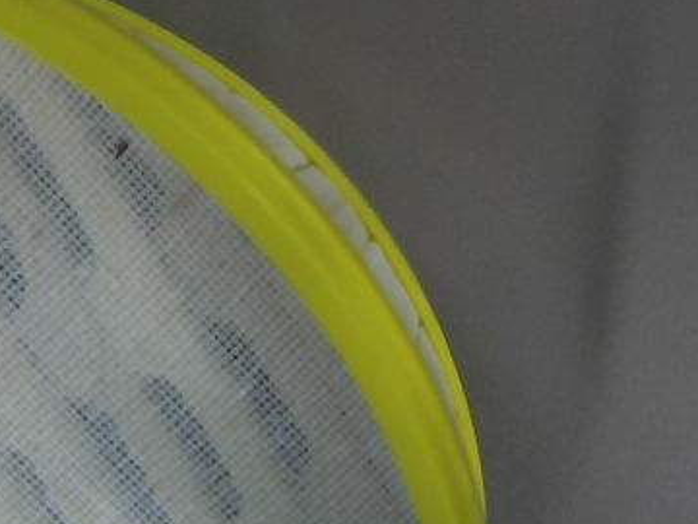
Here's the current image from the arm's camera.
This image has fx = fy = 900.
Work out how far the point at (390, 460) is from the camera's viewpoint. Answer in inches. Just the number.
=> 6.3
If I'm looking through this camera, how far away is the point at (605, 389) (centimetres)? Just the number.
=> 20.0
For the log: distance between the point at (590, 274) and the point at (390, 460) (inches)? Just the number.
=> 2.7
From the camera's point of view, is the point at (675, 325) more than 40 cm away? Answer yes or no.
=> no
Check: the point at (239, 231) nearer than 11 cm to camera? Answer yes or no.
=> no
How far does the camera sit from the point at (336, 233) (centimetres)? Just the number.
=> 13.0
